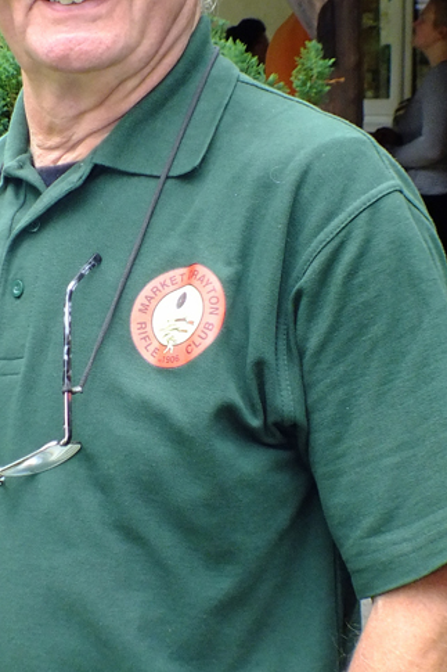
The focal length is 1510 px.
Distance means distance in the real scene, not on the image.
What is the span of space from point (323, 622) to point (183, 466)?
0.21 m

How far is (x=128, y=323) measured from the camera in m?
1.43

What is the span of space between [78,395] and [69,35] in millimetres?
388

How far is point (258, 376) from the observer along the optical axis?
4.53 feet

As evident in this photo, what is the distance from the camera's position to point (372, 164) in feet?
4.53

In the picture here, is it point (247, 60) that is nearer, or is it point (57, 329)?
point (57, 329)

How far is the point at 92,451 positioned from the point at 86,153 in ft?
1.15

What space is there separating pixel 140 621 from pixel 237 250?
355mm

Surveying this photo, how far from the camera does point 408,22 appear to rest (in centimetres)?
928

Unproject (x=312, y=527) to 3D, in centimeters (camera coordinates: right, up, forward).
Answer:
(8, -18, 143)

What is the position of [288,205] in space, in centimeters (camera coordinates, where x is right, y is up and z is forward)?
(6, 12, 137)

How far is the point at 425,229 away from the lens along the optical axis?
4.56 feet

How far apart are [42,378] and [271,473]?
249 mm

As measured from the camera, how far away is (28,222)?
1.55 metres

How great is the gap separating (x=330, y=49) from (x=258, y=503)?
4023 millimetres

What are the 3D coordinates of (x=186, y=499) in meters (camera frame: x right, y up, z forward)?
(-0.03, -0.15, 1.38)

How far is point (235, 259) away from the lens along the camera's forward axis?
139cm

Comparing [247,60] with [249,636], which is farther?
[247,60]

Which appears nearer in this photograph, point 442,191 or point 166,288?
point 166,288

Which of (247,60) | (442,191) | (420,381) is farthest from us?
(442,191)

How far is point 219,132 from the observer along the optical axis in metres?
1.49

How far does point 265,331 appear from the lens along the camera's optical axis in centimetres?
136

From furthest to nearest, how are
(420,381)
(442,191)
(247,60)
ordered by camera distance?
(442,191), (247,60), (420,381)
